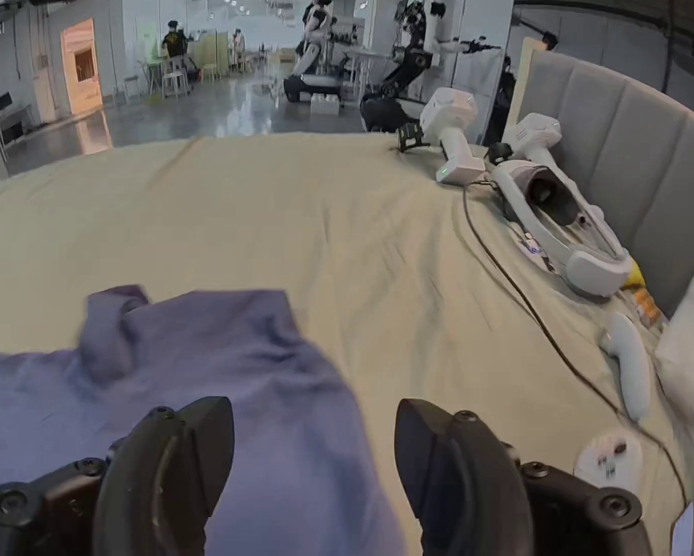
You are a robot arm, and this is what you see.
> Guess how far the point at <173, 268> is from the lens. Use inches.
Roughly 10.0 inches from the viewpoint.
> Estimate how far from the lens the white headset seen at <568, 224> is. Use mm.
Its depth is about 421 millimetres.
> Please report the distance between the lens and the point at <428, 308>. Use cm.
That's 25.9 centimetres.
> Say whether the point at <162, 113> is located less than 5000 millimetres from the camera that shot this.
yes
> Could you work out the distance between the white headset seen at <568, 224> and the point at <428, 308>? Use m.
My estimate is 0.388 metres.
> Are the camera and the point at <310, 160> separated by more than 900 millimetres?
no
